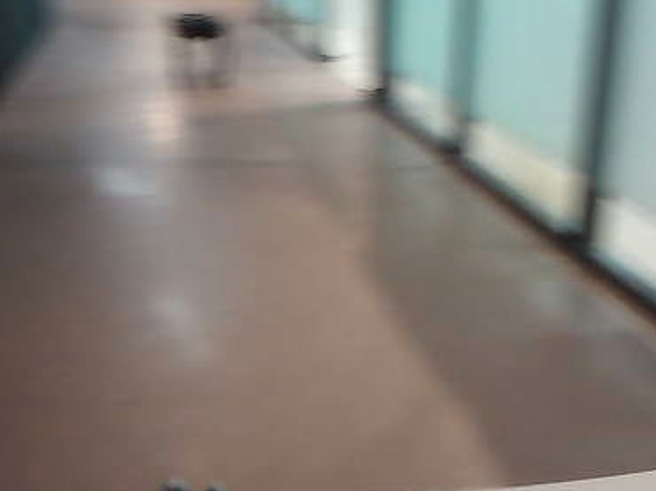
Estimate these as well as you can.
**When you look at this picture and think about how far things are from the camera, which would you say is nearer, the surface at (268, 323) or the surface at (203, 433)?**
The surface at (203, 433).

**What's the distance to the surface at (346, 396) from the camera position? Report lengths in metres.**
1.84m.

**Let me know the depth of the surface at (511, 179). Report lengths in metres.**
2.94m.

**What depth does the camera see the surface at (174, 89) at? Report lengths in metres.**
4.60m.

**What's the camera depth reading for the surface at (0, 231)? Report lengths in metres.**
2.63m.

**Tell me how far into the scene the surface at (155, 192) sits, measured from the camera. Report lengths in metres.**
3.01m.

